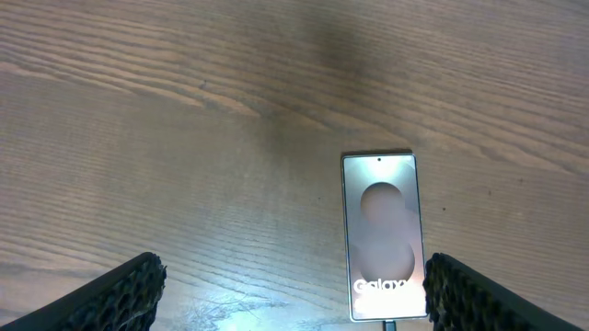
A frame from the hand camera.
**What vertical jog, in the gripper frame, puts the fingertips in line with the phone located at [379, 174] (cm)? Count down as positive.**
6.9

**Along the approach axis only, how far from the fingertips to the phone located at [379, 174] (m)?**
0.198

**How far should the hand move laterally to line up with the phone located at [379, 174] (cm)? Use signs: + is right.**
8.4

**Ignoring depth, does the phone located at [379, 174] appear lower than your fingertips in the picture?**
no

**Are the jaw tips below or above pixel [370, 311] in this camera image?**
above

